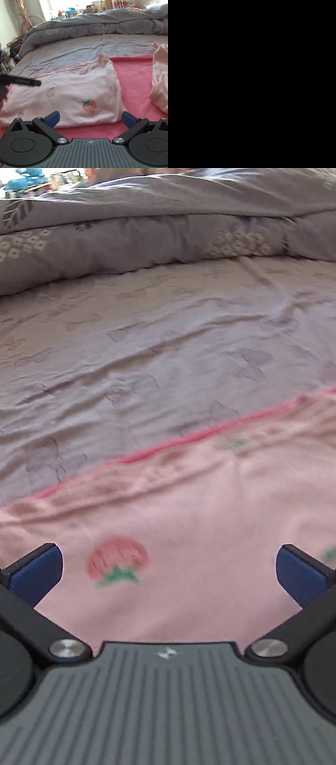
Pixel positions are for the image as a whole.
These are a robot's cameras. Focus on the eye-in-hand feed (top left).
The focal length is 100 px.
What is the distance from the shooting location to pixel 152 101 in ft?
0.578

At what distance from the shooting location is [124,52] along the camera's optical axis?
39.8 cm

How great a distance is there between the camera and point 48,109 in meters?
0.221

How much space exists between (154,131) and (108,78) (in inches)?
7.34

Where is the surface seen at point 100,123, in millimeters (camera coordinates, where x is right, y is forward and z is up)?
(31, 171, -75)

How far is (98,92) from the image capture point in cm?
21.8

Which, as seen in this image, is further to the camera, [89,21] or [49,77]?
[89,21]

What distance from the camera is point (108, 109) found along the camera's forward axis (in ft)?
0.612

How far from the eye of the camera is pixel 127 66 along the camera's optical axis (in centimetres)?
31.2

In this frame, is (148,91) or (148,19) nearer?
(148,91)

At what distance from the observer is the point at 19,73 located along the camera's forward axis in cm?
50.8

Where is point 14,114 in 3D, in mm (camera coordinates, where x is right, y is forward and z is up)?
(-218, 233, -90)

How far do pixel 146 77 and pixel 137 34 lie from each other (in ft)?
1.877

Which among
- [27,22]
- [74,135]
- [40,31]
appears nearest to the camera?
[74,135]

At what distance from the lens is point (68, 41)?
734 millimetres

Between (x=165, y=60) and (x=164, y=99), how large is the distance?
22.9 cm

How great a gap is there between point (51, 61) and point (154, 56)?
0.493m
